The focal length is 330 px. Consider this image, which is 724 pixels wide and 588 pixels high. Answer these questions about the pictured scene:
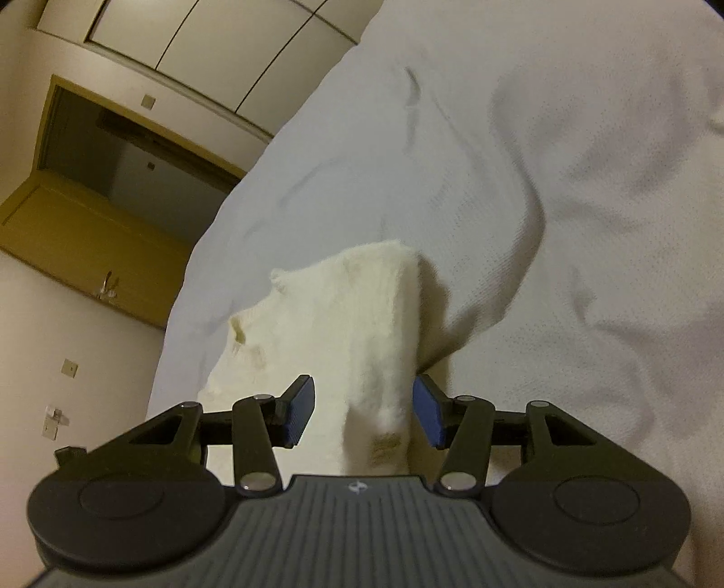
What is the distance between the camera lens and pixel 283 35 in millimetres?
1539

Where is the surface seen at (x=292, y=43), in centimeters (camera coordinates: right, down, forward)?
(-41.0, -157.1, 159.2)

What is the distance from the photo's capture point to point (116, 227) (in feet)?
6.65

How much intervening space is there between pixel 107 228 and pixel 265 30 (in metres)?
1.77

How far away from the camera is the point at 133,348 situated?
5.998ft

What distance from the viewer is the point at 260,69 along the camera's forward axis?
1.68 meters

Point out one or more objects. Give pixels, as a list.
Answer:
- sweater (362, 325)

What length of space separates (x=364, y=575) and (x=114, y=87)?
256.1 cm

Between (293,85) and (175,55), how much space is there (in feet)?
2.69

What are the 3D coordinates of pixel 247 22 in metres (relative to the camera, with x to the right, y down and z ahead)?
(-0.671, -1.668, 1.426)

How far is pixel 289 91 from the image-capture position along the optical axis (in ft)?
5.98

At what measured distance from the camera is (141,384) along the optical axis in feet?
5.79

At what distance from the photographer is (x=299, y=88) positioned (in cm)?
181.6

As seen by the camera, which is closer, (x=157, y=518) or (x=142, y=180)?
(x=157, y=518)

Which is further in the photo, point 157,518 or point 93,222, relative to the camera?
point 93,222

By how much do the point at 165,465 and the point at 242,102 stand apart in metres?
2.30

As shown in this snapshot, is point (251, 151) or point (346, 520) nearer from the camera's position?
point (346, 520)

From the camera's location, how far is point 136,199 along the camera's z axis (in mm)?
2812
